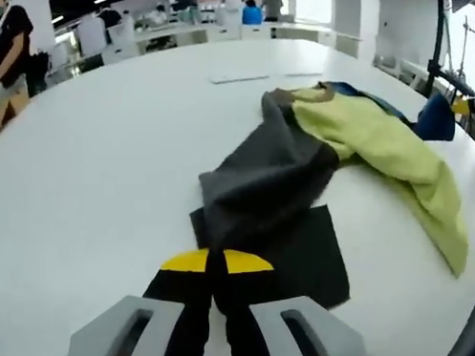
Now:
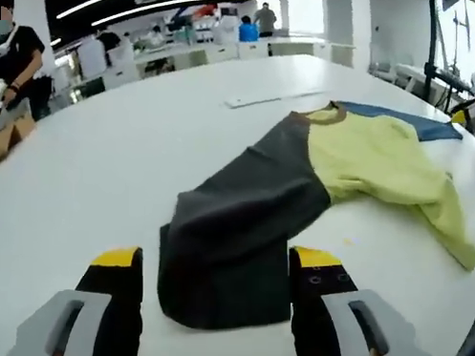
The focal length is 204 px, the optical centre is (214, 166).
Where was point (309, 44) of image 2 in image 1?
[314, 31]
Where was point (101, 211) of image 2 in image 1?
[75, 177]
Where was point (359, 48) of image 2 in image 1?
[366, 41]
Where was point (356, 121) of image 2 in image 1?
[343, 101]
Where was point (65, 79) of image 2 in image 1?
[64, 55]
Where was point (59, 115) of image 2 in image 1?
[55, 91]
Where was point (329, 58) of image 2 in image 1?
[333, 46]
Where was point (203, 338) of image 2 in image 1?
hidden
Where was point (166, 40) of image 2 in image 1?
[170, 19]
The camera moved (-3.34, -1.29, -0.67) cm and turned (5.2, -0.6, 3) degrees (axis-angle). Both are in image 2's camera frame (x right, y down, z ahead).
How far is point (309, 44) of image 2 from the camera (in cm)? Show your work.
Match in image 1: (314, 31)
Lens distortion: too large to triangulate
Depth ≈ 235.0 cm
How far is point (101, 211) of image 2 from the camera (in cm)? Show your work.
Match in image 1: (75, 177)
Lens distortion: too large to triangulate
Depth ≈ 22.4 cm
